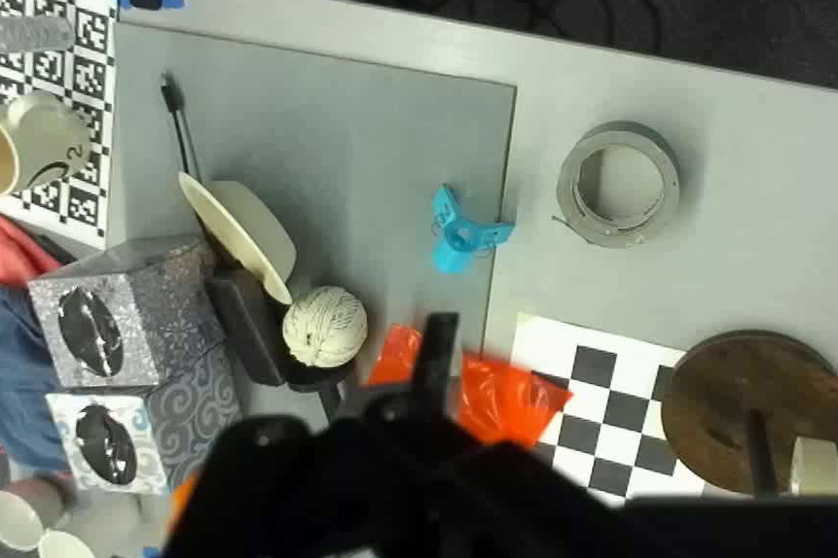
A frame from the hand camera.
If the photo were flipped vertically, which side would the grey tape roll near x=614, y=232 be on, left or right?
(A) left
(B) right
(B)
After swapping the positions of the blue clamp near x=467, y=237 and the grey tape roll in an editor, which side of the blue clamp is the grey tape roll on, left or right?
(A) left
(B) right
(A)
